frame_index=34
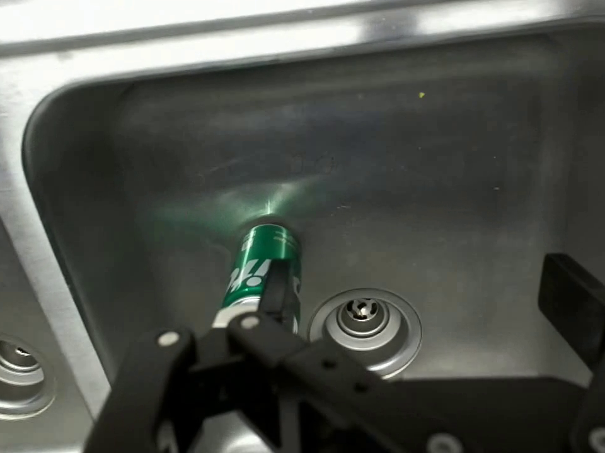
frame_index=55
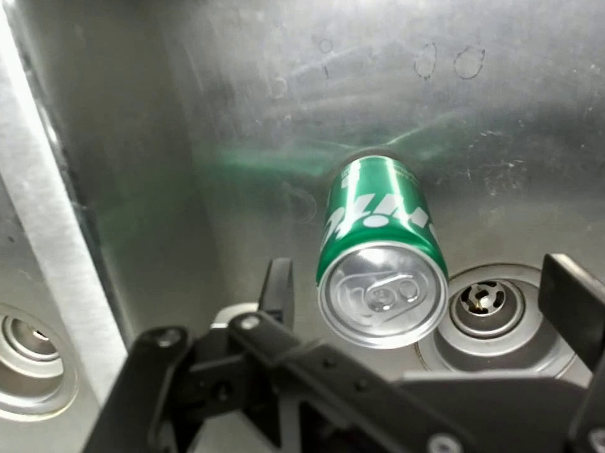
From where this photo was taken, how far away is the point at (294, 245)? 0.311 m.
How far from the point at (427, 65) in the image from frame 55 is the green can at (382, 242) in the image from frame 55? 0.127 m.
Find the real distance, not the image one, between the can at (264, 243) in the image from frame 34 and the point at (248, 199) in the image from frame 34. 0.050 m.
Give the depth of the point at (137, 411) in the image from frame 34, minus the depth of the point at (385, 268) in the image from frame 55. -0.097 m.
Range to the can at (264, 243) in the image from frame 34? 0.374 m.
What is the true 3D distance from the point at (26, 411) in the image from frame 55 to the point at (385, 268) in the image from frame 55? 0.376 m.
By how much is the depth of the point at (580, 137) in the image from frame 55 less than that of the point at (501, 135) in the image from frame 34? 0.109 m.
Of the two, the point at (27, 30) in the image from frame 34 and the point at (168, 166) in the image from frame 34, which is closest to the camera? The point at (27, 30) in the image from frame 34.
